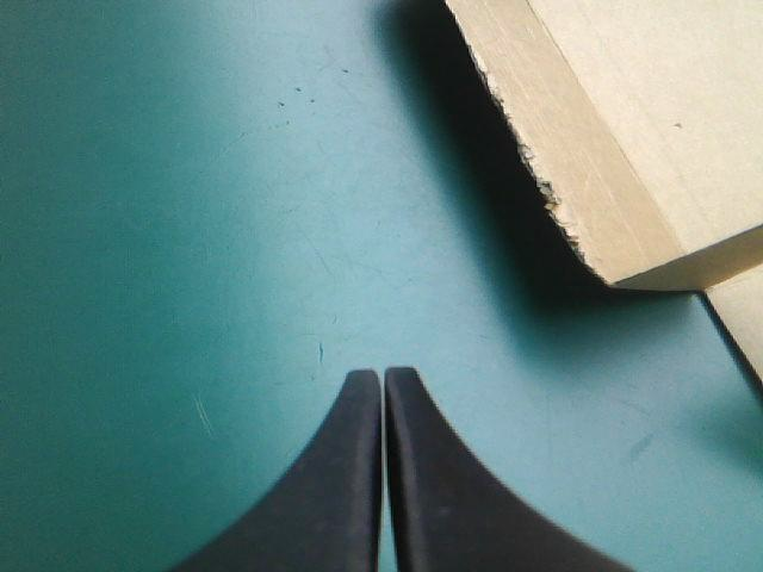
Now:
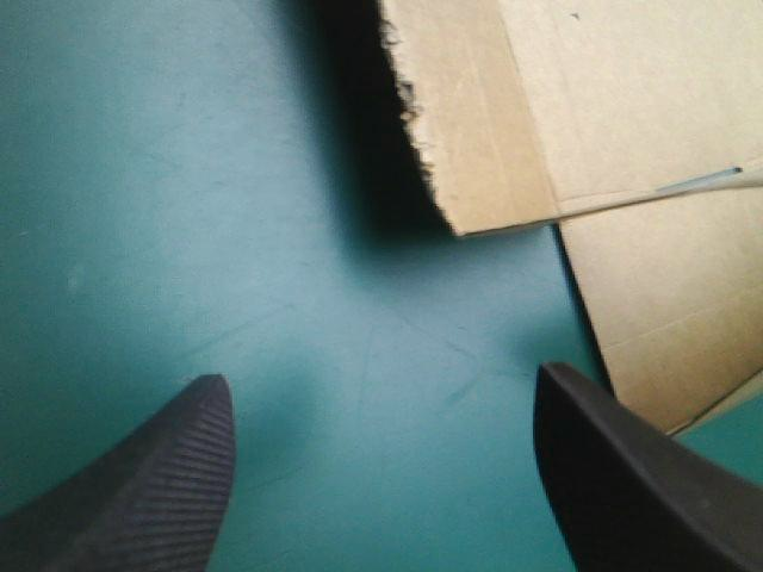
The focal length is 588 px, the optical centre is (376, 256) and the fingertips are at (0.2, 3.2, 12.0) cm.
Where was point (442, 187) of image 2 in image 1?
[588, 253]
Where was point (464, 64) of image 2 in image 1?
[588, 168]
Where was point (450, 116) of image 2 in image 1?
[584, 204]
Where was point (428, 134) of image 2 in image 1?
[569, 216]
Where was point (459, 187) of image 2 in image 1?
[602, 253]
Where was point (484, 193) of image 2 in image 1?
[625, 259]
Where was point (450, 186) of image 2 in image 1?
[594, 252]
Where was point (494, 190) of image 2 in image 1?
[633, 257]
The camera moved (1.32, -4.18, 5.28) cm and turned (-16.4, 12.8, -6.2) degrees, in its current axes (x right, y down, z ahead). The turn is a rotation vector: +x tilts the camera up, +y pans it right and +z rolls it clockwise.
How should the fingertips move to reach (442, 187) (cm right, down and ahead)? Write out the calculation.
In image 1: (588, 253)
Lens distortion: small
With the camera's turn undone = (588, 253) rotated by (16.4, -12.8, 6.2) degrees = (461, 100)
Shift in y = 100 - 187 = -87 px
Pixels from centre = 100 - 256 = -156 px
Depth = (focal length × move down - pixels from centre × move ahead) / shift = (588 × (-4.18) - (-156) × 5.28) / (-87) = (-2457.84 - (-823.68)) / (-87) = -1634.16 / (-87) = 18.8 cm
Right of the camera = (x - centre x) × depth / focal length = (442 - 376) × 18.8 / 588 = 2.1 cm
Down from the camera = (y - centre y) × depth / focal length = (187 - 256) × 18.8 / 588 = -2.2 cm
From the fingertips = (right, down, depth) - fingertips = (2.1, -2.2, 18.8) - (0.2, 3.2, 12.0) = (1.9, -5.4, 6.8) cm
If I closed now, would that point be between the fingertips? no
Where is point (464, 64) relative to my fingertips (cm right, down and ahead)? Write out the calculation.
In image 1: (588, 168)
Lens distortion: small
With the camera's turn undone = (588, 168) rotated by (16.4, -12.8, 6.2) degrees = (476, 11)
Shift in y = 11 - 64 = -53 px
Pixels from centre = 11 - 256 = -245 px
Depth = (focal length × move down - pixels from centre × move ahead) / shift = (588 × (-4.18) - (-245) × 5.28) / (-53) = (-2457.84 - (-1293.6)) / (-53) = -1164.24 / (-53) = 22.0 cm
Right of the camera = (x - centre x) × depth / focal length = (464 - 376) × 22.0 / 588 = 3.3 cm
Down from the camera = (y - centre y) × depth / focal length = (64 - 256) × 22.0 / 588 = -7.2 cm
From the fingertips = (right, down, depth) - fingertips = (3.3, -7.2, 22.0) - (0.2, 3.2, 12.0) = (3.1, -10.4, 10.0) cm
If I closed now, would that point be between the fingertips? no
